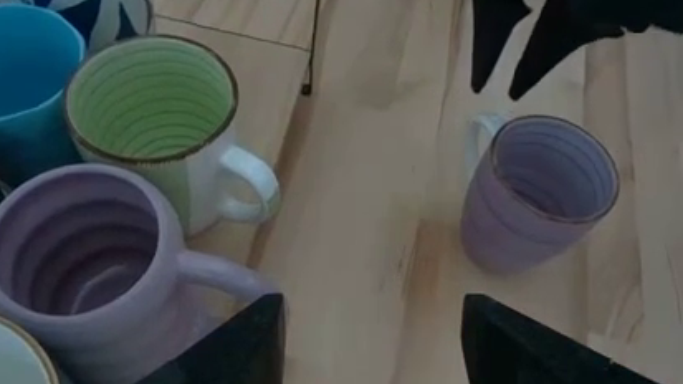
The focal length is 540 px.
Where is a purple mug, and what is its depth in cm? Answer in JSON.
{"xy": [544, 177], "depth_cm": 39.7}
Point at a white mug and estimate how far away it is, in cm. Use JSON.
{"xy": [151, 93], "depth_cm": 30.3}
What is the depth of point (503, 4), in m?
0.322
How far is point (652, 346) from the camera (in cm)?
40.6
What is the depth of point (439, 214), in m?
0.443
